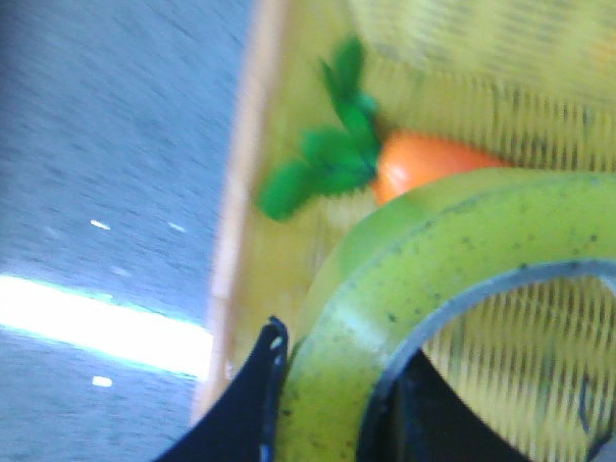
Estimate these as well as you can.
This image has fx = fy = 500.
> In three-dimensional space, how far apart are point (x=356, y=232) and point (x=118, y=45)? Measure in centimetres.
About 22.3 centimetres.
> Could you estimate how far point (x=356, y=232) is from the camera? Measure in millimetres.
About 100 millimetres.
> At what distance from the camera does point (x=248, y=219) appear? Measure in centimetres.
About 20.1 centimetres.
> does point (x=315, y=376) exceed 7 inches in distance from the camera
No.
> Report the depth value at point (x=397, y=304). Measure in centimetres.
About 8.1 centimetres.
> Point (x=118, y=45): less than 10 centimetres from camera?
No.
